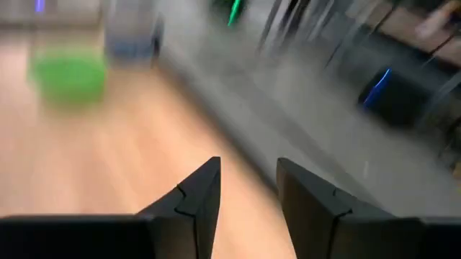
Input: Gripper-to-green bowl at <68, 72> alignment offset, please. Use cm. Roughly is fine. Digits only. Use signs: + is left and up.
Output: [28, 1]
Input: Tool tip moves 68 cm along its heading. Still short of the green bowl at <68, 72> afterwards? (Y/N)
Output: N.
